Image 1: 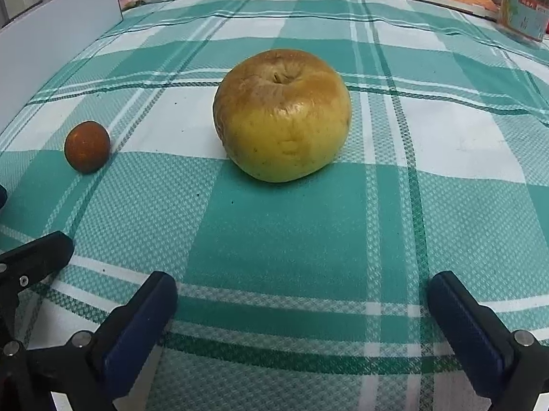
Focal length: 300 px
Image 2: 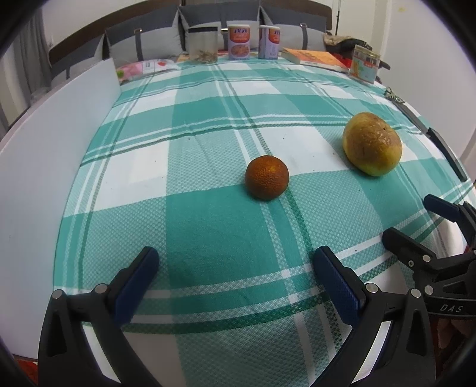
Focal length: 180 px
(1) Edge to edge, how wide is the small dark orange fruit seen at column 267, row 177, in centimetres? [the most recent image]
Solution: 3.1
